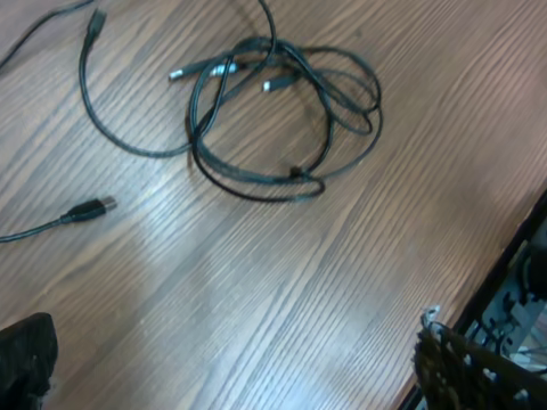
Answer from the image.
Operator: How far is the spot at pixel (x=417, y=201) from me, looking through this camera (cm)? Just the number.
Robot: 45.8
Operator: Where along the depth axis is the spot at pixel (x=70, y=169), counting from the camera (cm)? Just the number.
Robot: 31.7
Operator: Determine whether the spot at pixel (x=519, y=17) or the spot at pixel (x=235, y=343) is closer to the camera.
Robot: spot at pixel (x=235, y=343)
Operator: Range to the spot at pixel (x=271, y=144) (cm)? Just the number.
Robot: 39.2
